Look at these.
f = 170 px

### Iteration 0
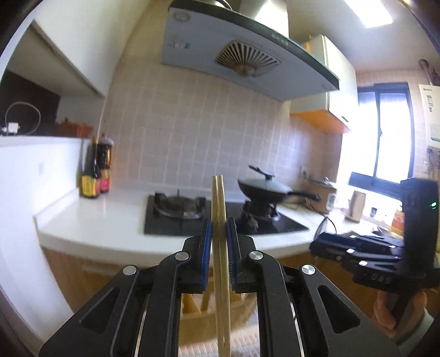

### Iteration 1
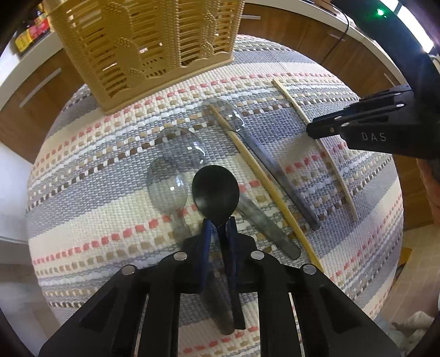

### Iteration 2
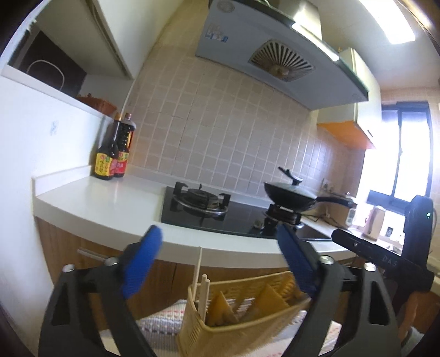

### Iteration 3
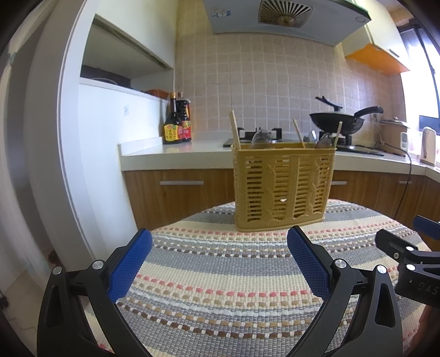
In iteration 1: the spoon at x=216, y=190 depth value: 13.1 centimetres
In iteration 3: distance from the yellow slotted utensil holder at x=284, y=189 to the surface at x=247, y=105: 84.4 centimetres
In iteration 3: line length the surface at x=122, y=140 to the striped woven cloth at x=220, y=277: 53.7 centimetres
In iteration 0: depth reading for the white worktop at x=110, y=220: 46.5 centimetres
